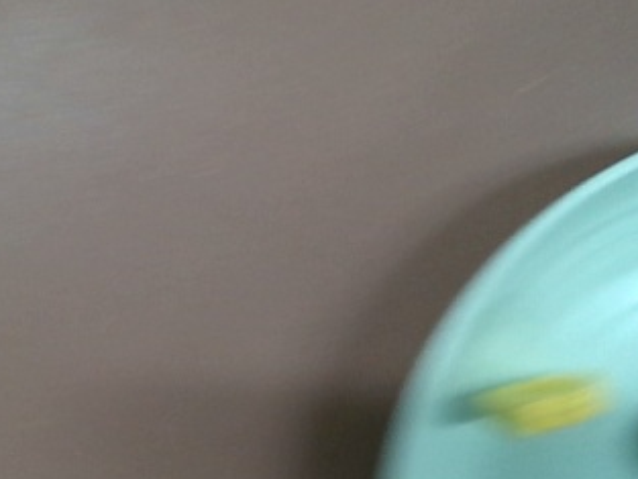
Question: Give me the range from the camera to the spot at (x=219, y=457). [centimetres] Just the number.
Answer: 20.7

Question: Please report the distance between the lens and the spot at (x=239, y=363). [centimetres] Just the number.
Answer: 20.8

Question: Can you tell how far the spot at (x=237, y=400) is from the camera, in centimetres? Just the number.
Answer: 20.8

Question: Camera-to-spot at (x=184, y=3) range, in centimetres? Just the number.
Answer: 20.8

